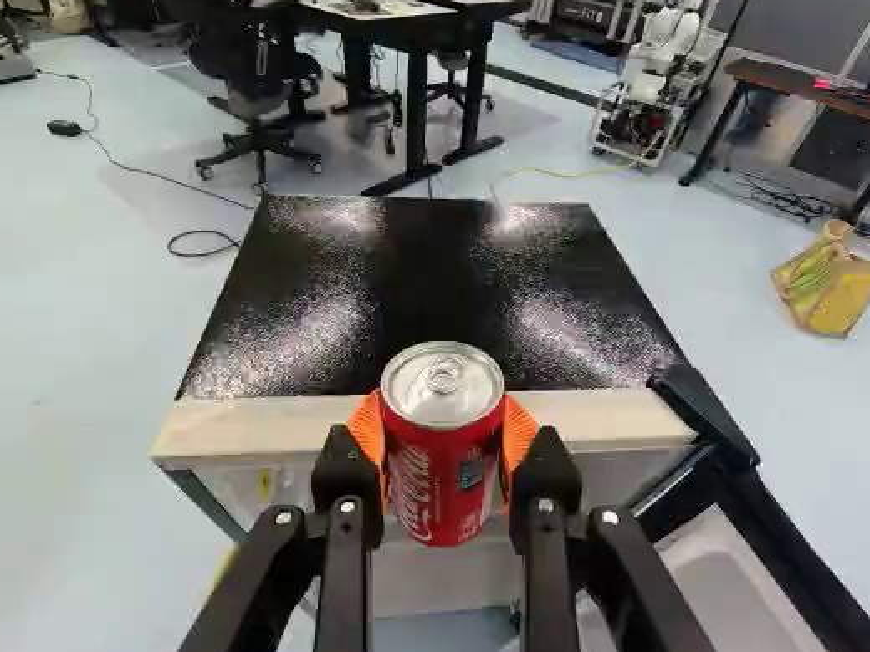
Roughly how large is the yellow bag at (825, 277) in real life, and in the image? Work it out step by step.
Real span: about 40.1 cm
Endpoints: (801, 251), (861, 316)
Apparent span = sqrt((861 - 801)^2 + (316 - 251)^2) = 88 px
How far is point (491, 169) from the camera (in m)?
2.49
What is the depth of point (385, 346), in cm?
38.0
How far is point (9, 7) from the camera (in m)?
3.85
